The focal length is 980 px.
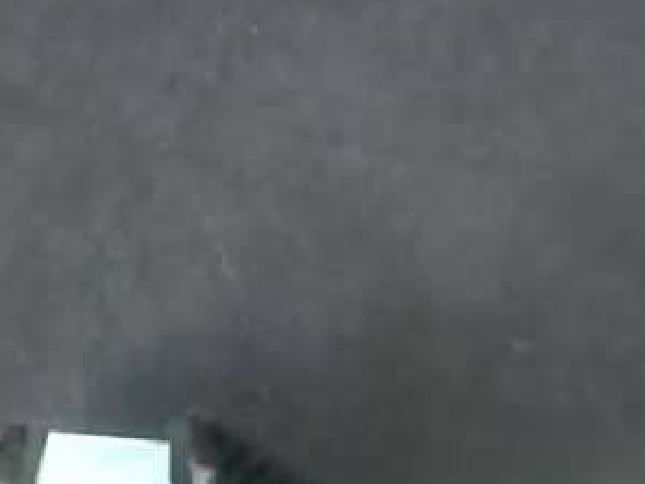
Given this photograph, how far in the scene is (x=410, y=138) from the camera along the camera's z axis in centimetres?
13.0

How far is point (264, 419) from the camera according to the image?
5.64 inches

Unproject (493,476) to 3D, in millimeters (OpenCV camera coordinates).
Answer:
(26, 35, 149)

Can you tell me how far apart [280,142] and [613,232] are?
4.6 cm

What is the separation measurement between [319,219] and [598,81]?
39 millimetres

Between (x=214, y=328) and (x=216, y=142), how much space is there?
0.03m

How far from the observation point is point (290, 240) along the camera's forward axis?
133mm

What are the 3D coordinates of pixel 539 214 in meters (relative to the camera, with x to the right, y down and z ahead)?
(0.029, -0.003, 0.136)

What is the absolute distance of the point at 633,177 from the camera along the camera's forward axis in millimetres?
135

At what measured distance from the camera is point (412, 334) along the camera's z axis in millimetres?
141

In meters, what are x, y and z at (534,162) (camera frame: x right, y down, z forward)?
(0.027, -0.010, 0.133)

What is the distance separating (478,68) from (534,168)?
0.01 meters

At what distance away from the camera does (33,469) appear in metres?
0.12

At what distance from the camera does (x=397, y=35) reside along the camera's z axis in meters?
0.13

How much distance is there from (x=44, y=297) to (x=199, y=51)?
0.04 m

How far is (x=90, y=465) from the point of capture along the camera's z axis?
0.417ft

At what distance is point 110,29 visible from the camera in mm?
125
